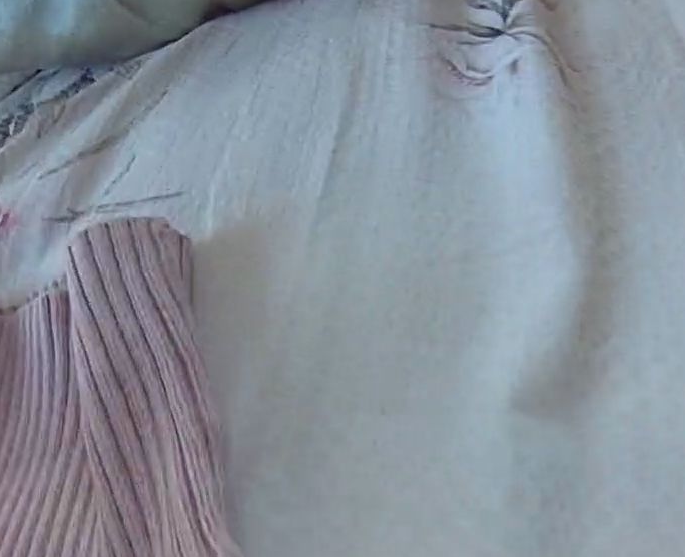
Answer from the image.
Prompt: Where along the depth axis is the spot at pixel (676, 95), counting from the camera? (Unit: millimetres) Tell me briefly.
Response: The spot at pixel (676, 95) sits 256 millimetres from the camera.

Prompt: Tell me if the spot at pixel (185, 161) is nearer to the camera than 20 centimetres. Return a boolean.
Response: false

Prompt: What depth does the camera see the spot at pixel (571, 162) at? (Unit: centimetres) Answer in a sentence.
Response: In this image, the depth of the spot at pixel (571, 162) is roughly 23.1 centimetres.

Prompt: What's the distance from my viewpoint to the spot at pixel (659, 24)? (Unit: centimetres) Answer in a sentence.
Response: From the viewpoint of this photo, the spot at pixel (659, 24) is 28.1 centimetres away.

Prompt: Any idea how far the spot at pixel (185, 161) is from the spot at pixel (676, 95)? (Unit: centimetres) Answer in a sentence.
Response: The actual distance between the spot at pixel (185, 161) and the spot at pixel (676, 95) is close to 23.7 centimetres.

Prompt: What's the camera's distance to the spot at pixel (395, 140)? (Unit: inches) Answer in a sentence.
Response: From the viewpoint of this photo, the spot at pixel (395, 140) is 10.2 inches away.

